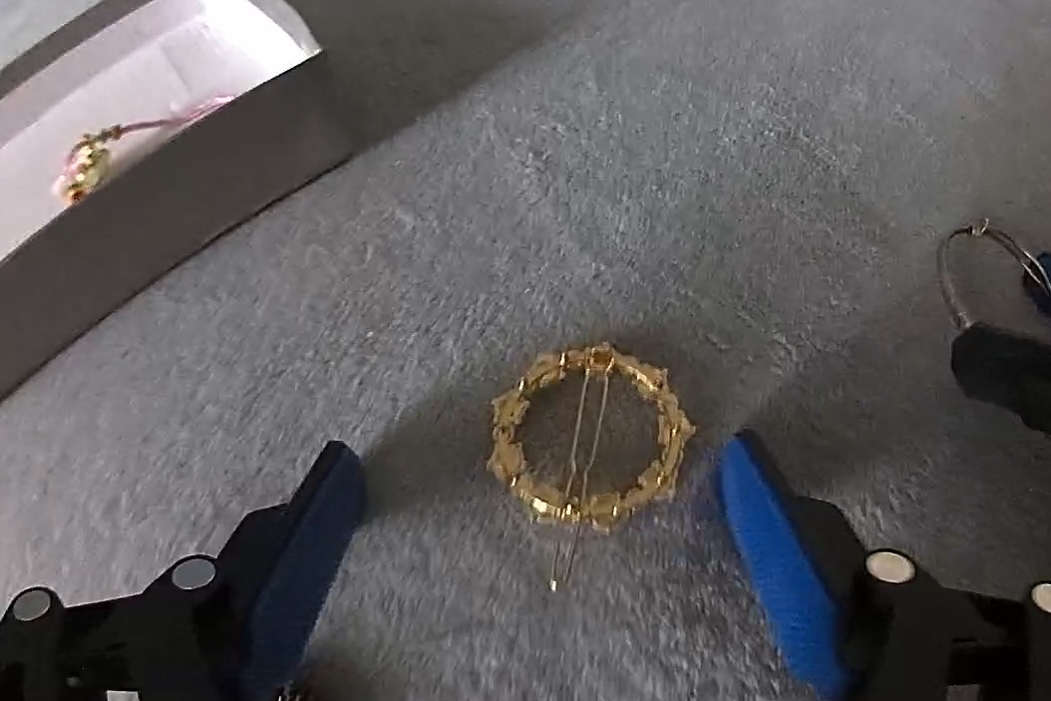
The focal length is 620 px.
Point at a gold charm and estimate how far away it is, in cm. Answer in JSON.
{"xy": [572, 504], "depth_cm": 11.1}
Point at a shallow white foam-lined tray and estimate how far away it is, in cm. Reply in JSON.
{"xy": [195, 31], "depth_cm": 24.9}
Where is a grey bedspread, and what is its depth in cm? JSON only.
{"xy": [683, 76], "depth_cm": 19.5}
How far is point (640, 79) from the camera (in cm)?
19.5
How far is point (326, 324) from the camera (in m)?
0.14
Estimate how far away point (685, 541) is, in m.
0.10
